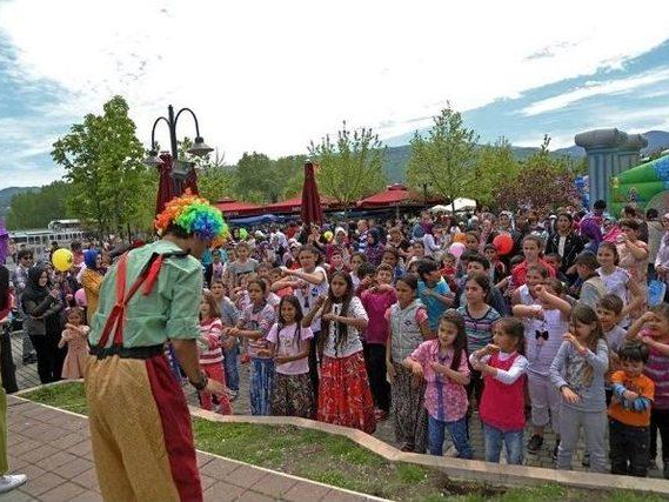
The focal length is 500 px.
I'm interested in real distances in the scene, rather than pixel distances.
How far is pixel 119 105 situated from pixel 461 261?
2760cm

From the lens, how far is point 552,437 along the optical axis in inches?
186

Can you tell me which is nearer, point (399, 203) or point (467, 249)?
point (467, 249)

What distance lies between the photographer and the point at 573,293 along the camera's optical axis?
647 cm

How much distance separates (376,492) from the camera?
340 centimetres

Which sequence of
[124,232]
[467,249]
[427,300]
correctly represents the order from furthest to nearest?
[124,232]
[467,249]
[427,300]

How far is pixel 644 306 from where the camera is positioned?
5.59 metres

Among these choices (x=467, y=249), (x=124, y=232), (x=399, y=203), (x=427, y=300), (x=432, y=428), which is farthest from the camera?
(x=124, y=232)

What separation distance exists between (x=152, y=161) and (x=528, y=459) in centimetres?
936

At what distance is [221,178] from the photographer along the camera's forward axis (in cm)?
3729

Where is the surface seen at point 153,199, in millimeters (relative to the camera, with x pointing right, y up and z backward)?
(-13887, 3965, -38290)

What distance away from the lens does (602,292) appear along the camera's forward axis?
186 inches

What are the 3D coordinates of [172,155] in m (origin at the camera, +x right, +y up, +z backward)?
(-3.17, 1.86, -9.77)

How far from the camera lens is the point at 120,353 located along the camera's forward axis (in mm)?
2460

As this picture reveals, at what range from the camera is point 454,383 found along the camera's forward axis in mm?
4008

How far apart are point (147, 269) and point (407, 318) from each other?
2722 mm

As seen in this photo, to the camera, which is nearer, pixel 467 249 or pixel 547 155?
pixel 467 249

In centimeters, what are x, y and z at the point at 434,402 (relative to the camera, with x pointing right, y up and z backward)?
(80, -122, -406)

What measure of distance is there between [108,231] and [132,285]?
1310 inches

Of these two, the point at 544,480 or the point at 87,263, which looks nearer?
the point at 544,480

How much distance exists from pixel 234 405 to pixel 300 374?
5.15 ft

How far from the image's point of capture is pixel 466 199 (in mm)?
33285

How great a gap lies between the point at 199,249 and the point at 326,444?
2.21m
